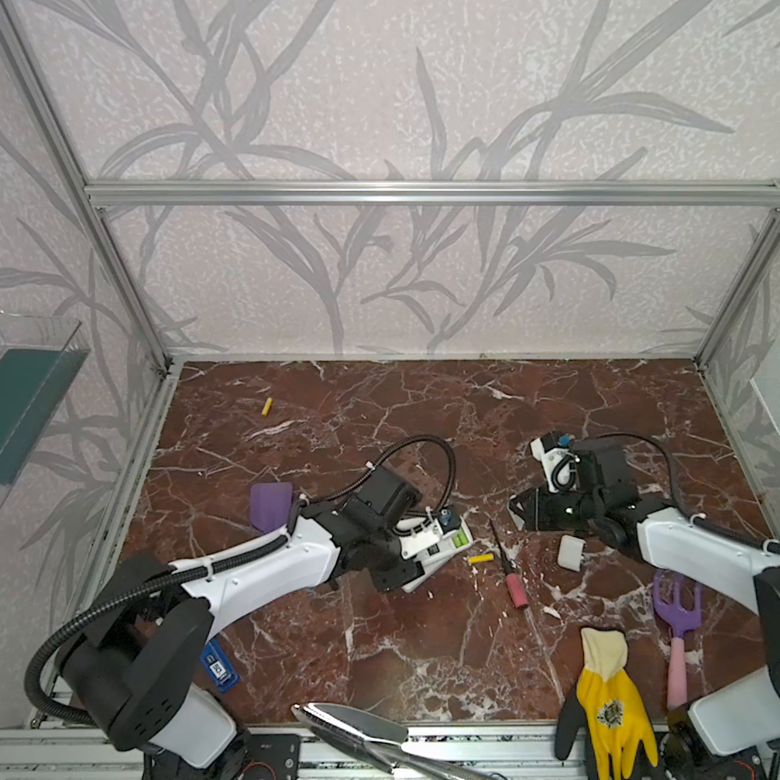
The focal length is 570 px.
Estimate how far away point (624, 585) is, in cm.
92.6
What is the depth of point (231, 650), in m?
0.857
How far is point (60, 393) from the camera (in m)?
0.756
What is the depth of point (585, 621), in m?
0.887
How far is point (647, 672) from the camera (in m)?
0.837
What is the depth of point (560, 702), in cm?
80.9
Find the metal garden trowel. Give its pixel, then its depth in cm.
(385, 743), 78.3 cm
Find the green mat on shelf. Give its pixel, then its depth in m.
(10, 414), 0.664 m
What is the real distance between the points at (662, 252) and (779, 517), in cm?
54.1
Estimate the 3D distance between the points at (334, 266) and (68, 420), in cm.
54.6
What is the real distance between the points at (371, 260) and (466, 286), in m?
0.201
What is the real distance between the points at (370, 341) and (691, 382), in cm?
69.7
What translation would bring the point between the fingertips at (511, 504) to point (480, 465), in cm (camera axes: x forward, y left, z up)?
14.6, 3.2, 4.8
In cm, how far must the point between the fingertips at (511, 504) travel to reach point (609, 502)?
21.7
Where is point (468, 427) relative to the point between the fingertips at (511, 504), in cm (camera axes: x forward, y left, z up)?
20.1, 4.9, 11.8
